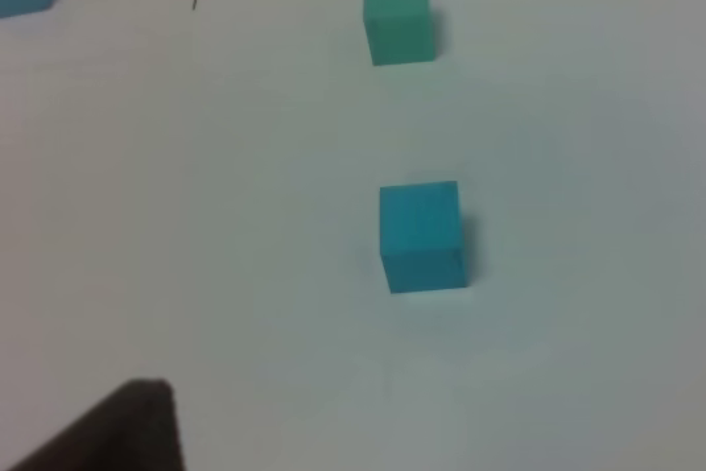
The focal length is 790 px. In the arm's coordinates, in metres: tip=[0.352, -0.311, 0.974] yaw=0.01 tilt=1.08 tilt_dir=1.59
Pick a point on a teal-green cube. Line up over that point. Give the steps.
Teal-green cube: at (397, 15)
Going straight down, the gripper lands: below the image
Error right in the image ≈ -0.021 m
Error up in the image ≈ 0.347 m
Image right, in the arm's axes = (cos(yaw), sin(yaw)) = (cos(0.01), sin(0.01)) = (1.000, 0.010)
Image up, in the arm's axes = (-sin(yaw), cos(yaw)) = (-0.010, 1.000)
Move = error right · image right + error up · image up = -0.021 · (1.000, 0.010) + 0.347 · (-0.010, 1.000) = (-0.024, 0.347) m
Goal = tip + move = (0.352, -0.311) + (-0.024, 0.347) = (0.328, 0.036) m
Distance to move = √((-0.024)² + 0.347²) = 0.348 m
Already lined up (within 0.02 m)? 0.348 ≥ 0.02, so no
